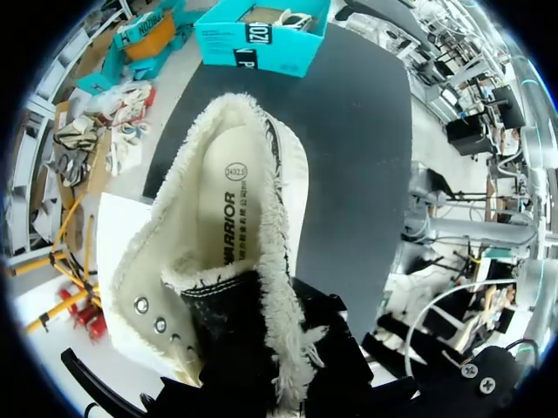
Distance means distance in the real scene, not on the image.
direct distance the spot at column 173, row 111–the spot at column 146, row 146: 11.2 centimeters
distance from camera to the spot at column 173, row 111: 34.5 centimeters
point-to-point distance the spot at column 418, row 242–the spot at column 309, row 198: 107.3 centimeters
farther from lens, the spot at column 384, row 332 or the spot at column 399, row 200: the spot at column 384, row 332
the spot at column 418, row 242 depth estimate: 100.6 centimeters
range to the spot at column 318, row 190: 41.0 centimeters
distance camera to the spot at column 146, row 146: 34.3 centimeters
